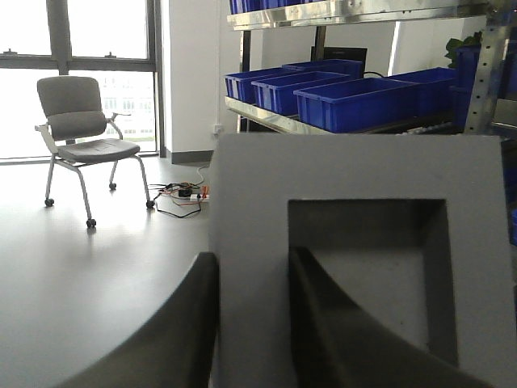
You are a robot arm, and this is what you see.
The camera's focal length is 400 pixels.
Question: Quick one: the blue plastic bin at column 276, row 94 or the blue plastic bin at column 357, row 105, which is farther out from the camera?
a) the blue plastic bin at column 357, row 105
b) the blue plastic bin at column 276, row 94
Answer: b)

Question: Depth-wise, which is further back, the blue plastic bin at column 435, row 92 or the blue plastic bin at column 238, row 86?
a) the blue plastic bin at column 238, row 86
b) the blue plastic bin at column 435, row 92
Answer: a)

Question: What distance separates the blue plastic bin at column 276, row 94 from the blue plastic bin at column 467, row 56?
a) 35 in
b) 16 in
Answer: a)

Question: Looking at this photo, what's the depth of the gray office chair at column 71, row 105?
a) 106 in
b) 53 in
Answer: a)

